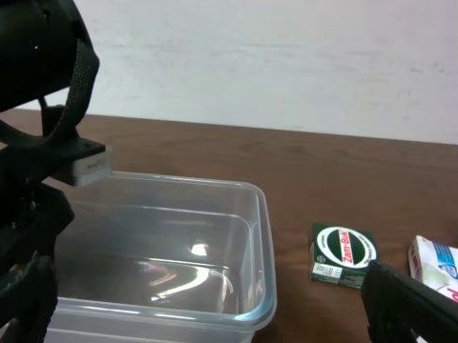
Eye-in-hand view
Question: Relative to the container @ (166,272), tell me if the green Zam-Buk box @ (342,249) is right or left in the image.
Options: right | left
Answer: right

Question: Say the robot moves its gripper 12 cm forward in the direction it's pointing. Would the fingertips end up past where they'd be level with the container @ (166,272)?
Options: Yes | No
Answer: No

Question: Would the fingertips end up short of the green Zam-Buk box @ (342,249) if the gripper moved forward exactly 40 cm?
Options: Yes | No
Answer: No

